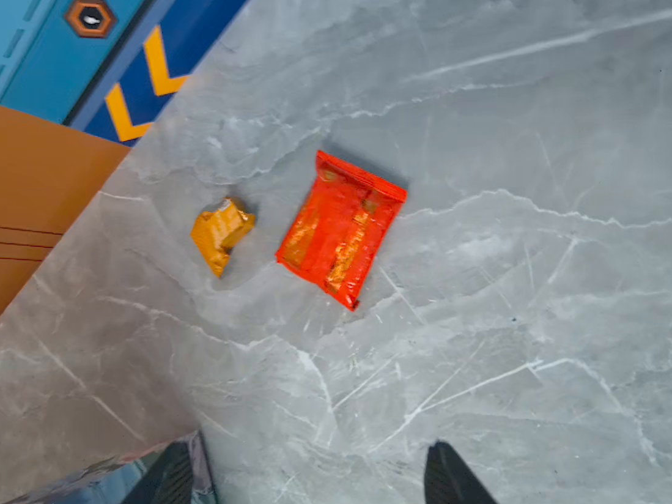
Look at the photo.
What width must the gripper clear to close on the red packet at [354, 202] in centimetres? About 7 cm.
What depth would a depth sensor at the camera report for the red packet at [354, 202] in centimetres? The red packet at [354, 202] sits about 32 cm away.
